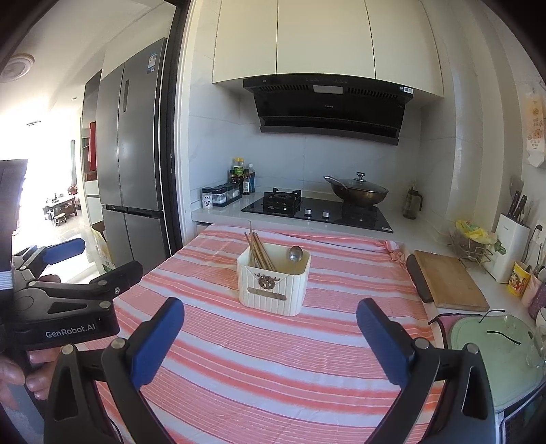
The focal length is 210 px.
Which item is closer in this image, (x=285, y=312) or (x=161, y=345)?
(x=161, y=345)

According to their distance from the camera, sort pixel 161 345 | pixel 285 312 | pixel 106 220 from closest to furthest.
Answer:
pixel 161 345, pixel 285 312, pixel 106 220

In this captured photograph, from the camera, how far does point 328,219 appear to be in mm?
966

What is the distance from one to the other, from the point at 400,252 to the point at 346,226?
0.271 m

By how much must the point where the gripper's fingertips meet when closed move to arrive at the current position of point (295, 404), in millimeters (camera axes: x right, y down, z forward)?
(43, 248, 139)

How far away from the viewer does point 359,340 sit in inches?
15.57

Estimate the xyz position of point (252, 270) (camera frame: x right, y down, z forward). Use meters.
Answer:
(-0.037, 0.075, 0.455)

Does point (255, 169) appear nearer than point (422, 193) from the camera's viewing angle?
No

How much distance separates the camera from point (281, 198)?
3.695ft

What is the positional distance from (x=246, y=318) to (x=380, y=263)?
0.525m

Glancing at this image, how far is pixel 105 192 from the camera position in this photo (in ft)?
3.954

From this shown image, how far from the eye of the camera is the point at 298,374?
328 mm

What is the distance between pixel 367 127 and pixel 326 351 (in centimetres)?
116.0

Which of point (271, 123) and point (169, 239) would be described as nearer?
point (169, 239)

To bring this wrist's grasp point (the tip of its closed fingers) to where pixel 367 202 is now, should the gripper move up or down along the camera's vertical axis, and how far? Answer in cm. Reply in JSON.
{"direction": "up", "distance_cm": 20.2}

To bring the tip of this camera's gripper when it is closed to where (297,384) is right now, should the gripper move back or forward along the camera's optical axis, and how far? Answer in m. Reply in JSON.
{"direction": "forward", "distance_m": 0.179}

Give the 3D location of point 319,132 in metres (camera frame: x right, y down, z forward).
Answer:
(0.305, -0.626, 1.132)

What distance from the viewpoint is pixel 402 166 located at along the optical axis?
1096 millimetres

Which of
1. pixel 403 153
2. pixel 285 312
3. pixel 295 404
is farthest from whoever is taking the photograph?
pixel 403 153

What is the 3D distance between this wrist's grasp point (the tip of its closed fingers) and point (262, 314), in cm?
38.1

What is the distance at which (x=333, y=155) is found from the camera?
1.235 m

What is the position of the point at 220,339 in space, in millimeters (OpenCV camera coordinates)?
(-106, 222, 404)

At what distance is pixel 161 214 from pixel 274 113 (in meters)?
0.880

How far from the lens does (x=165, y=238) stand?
42.57 inches

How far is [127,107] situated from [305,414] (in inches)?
60.53

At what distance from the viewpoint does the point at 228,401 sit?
0.270 meters

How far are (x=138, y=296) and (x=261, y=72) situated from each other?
1114 mm
